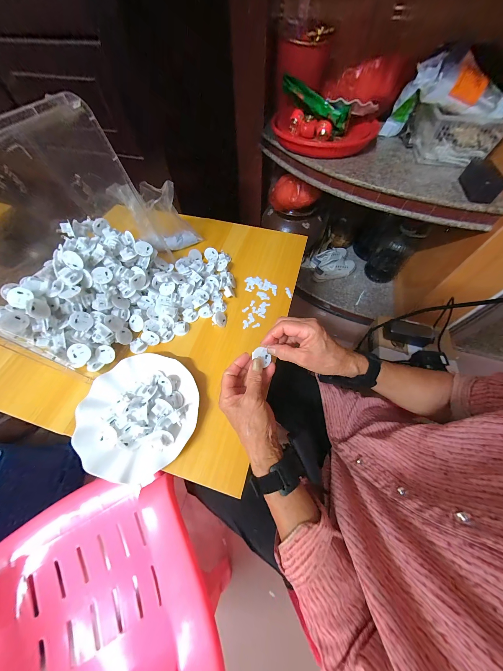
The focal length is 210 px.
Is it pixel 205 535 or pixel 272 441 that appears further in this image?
pixel 205 535

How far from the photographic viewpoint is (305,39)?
676 millimetres

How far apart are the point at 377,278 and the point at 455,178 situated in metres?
0.513

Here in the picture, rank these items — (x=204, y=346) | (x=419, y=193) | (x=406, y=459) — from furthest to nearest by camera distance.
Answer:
(x=419, y=193)
(x=204, y=346)
(x=406, y=459)

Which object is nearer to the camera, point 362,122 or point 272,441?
point 272,441

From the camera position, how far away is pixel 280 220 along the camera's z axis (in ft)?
3.332

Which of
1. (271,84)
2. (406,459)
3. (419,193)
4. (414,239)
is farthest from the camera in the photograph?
(414,239)

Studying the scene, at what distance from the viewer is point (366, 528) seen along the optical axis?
0.249 metres

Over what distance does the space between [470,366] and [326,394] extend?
3.269 ft

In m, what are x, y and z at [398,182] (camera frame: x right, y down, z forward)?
(0.437, -0.454, 0.639)

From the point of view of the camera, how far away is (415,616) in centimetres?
17.4

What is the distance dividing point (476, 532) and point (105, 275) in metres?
0.558

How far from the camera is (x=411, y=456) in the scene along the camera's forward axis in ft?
0.994

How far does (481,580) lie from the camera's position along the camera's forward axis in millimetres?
157

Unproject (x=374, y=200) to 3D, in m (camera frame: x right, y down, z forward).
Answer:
(0.375, -0.411, 0.654)

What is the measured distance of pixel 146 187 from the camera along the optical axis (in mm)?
457

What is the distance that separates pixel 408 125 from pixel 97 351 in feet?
3.815

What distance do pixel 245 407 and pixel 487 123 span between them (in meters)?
0.964

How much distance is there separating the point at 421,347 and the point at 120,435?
845mm

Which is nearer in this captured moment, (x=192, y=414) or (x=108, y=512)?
(x=192, y=414)

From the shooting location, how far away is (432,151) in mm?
647

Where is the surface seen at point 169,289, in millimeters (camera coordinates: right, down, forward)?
(-167, -94, 435)

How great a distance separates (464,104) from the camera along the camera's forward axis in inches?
22.45
